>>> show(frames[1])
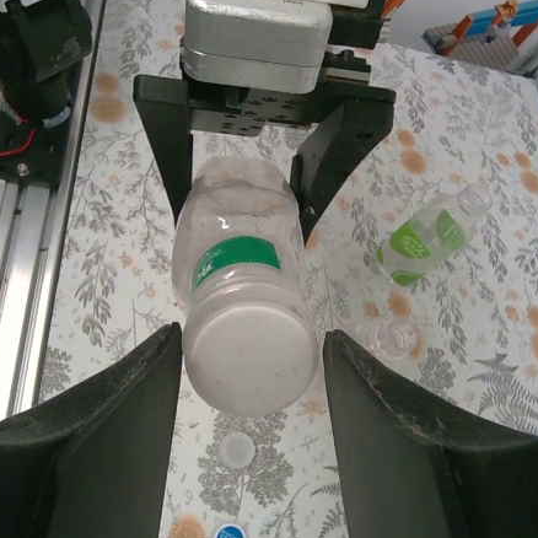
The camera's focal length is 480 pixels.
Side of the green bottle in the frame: right.
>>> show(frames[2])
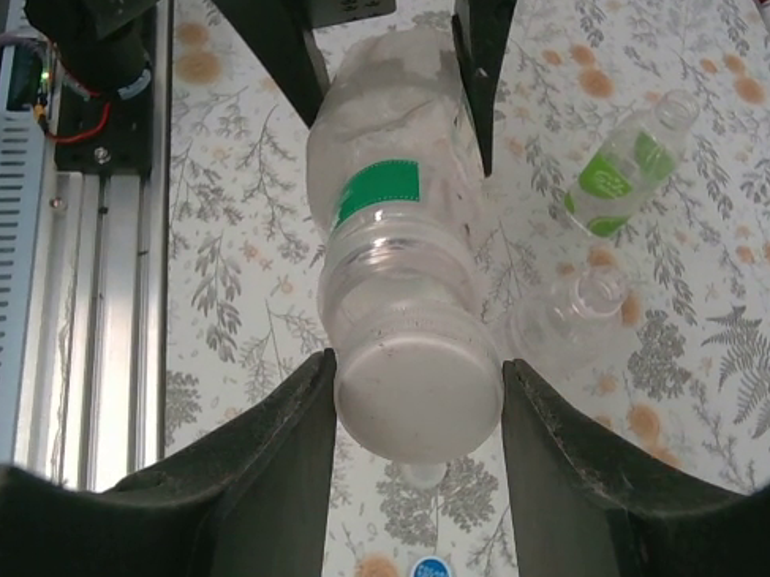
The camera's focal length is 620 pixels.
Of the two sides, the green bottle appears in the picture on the right.
